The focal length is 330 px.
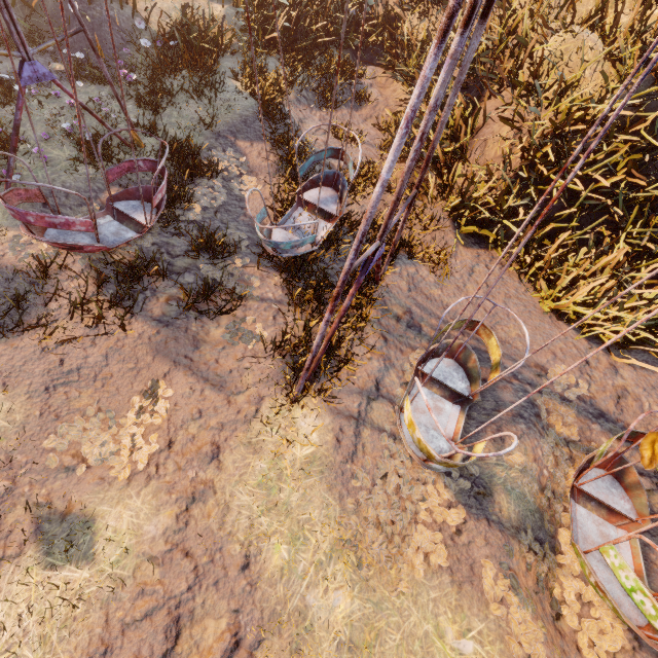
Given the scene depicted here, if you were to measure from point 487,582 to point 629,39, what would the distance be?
1107 centimetres

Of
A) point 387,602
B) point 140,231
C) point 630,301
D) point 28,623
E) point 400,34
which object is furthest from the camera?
point 400,34

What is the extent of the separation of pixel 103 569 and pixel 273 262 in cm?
481

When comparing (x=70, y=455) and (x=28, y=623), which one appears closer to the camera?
(x=28, y=623)

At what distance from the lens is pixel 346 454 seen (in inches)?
167

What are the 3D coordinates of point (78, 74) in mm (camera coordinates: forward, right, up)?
(8336, -6343, 6447)

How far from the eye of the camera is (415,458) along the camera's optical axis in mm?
3826

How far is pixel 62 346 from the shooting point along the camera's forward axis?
458cm

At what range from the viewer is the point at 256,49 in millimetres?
10758

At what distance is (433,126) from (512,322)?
567 cm

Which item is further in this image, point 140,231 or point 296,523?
point 140,231

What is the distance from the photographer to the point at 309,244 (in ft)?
19.9

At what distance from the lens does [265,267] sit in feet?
20.4

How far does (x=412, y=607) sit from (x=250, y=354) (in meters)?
3.75

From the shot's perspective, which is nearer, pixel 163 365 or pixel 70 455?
pixel 70 455

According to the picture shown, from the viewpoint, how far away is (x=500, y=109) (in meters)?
8.21

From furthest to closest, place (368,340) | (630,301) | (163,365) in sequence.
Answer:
(630,301)
(368,340)
(163,365)

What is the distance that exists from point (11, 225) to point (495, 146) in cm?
976

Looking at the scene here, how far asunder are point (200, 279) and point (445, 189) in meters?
5.98

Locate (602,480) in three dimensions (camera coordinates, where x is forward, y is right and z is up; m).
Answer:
(4.57, 3.81, -2.11)

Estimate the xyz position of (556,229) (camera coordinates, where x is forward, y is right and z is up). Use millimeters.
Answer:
(7871, 5448, 2374)

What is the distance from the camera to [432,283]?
664 cm

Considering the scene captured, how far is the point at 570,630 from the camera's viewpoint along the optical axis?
4082 mm
